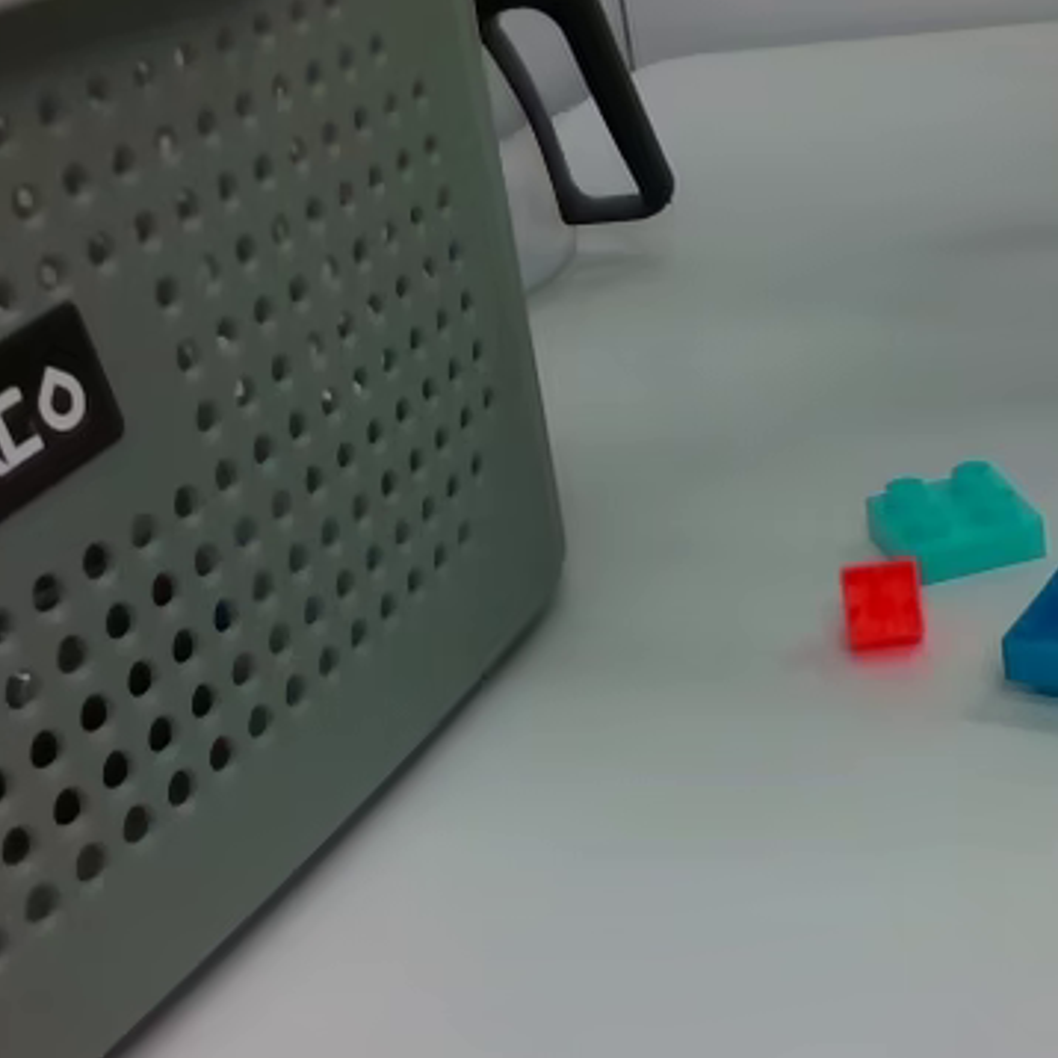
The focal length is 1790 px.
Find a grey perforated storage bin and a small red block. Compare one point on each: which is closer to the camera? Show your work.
Grey perforated storage bin: at (78, 660), depth ≈ 26.9 cm
Small red block: at (882, 589), depth ≈ 36.5 cm
Depths: 26.9 < 36.5
Answer: grey perforated storage bin
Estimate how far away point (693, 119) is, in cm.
80.9
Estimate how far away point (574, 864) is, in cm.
32.1
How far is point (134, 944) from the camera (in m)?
0.284
